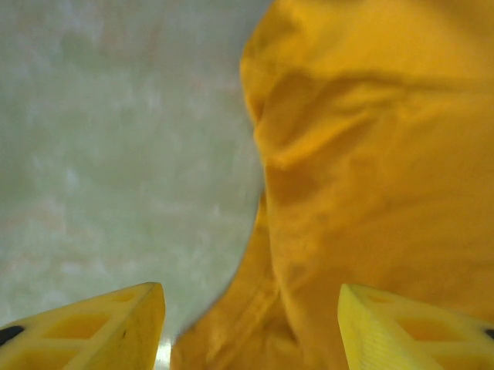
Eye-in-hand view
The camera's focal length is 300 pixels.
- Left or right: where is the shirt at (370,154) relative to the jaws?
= right
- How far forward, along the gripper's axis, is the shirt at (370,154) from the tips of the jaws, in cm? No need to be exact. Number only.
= 11
